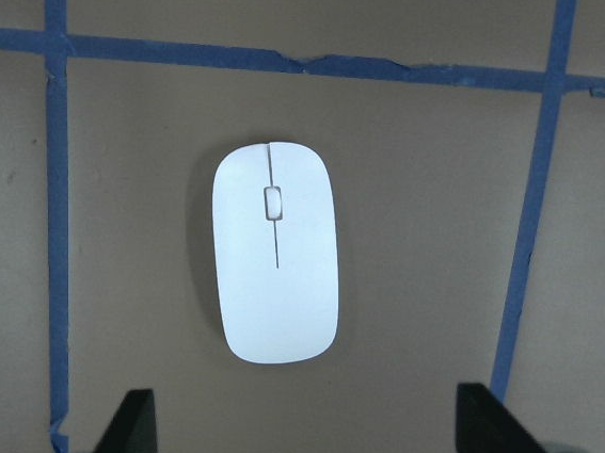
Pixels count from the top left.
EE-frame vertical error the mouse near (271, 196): 62 millimetres up.
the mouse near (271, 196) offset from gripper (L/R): 10 millimetres left.
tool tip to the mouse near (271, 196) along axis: 75 millimetres.
